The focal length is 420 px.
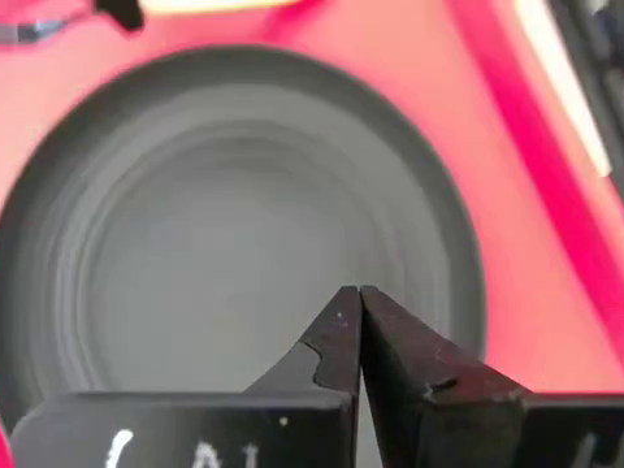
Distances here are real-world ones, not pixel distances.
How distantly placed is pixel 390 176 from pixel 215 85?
108 millimetres

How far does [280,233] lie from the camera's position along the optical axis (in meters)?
0.23

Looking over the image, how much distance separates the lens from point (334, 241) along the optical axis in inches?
8.78

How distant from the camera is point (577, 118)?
201 millimetres

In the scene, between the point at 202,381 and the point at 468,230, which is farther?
the point at 202,381

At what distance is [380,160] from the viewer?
211mm

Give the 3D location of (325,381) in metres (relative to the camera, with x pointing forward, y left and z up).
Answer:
(0.061, -0.002, -0.021)

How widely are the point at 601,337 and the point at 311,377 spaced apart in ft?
0.63

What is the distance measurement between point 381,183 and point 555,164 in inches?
3.22

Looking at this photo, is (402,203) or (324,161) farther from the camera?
(324,161)

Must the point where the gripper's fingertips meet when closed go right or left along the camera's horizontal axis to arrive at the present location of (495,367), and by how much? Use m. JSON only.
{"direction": "right", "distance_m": 0.078}

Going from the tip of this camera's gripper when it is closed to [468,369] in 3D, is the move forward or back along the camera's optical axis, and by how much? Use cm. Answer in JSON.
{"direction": "back", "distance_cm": 4.6}

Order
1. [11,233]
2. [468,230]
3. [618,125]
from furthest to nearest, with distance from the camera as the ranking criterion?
[11,233], [618,125], [468,230]

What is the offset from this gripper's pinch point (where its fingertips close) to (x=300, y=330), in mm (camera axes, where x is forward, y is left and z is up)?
(111, 18, -30)

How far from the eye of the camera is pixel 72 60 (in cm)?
27.2

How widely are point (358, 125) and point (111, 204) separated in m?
0.15

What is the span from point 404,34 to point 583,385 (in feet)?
0.66

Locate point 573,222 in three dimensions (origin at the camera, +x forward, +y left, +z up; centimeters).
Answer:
(19.4, -12.3, 0.5)

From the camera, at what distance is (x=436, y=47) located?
22.5 cm

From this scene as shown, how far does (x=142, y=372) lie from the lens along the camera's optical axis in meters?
0.24

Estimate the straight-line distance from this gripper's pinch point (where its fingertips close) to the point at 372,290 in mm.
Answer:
9

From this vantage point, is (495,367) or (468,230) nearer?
(468,230)

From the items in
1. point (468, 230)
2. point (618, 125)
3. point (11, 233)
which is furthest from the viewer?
point (11, 233)

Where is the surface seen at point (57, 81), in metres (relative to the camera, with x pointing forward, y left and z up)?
(0.273, 0.164, 0.098)

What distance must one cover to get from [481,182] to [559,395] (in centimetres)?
19.3

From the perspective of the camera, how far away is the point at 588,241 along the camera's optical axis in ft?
0.63

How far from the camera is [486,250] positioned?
0.21 m
